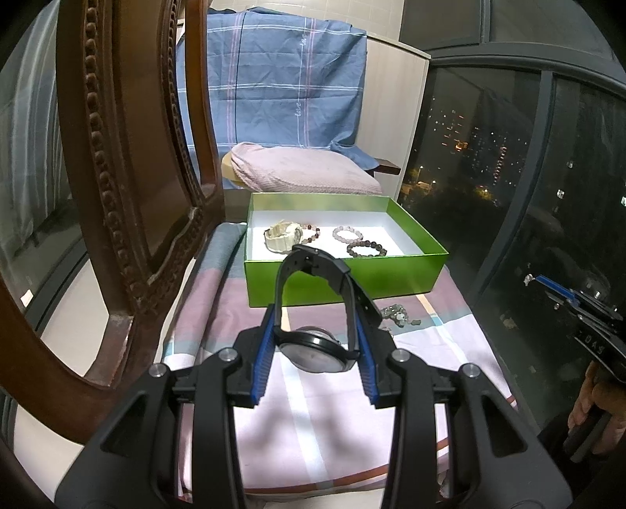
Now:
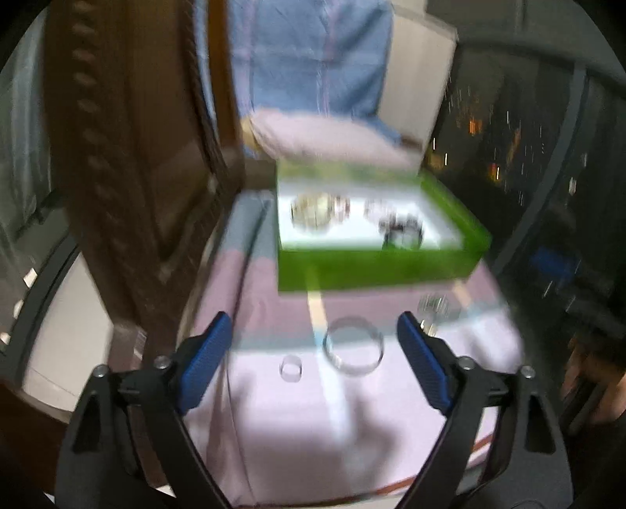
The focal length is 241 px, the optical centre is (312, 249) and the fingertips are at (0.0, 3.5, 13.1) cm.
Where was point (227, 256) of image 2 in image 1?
[205, 274]
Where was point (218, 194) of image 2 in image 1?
[197, 220]
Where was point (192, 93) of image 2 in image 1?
[173, 132]
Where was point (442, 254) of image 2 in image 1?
[403, 268]
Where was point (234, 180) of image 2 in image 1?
[214, 209]
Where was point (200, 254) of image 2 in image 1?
[182, 272]
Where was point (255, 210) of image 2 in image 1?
[232, 236]
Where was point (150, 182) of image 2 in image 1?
[141, 209]
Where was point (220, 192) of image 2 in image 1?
[199, 219]
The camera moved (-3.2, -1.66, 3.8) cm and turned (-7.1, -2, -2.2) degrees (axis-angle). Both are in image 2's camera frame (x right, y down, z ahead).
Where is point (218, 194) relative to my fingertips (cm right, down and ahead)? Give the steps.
In image 1: (197, 220)
Lens distortion: too large to triangulate
Depth ≈ 24.1 cm
Right of the camera ≈ -10.2 cm
Down from the camera ≈ -5.9 cm
Offset = (right, down, depth) - fingertips = (-10.2, -5.9, 24.1) - (0.0, 3.5, 13.1) = (-10.2, -9.4, 11.0) cm
Would closing now pinch that exact spot? no
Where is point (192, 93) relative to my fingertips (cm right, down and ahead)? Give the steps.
In image 1: (173, 132)
Lens distortion: too large to triangulate
Depth ≈ 16.3 cm
Right of the camera ≈ -10.8 cm
Down from the camera ≈ -13.9 cm
Offset = (right, down, depth) - fingertips = (-10.8, -13.9, 16.3) - (0.0, 3.5, 13.1) = (-10.8, -17.4, 3.2) cm
Would closing now pinch that exact spot? no
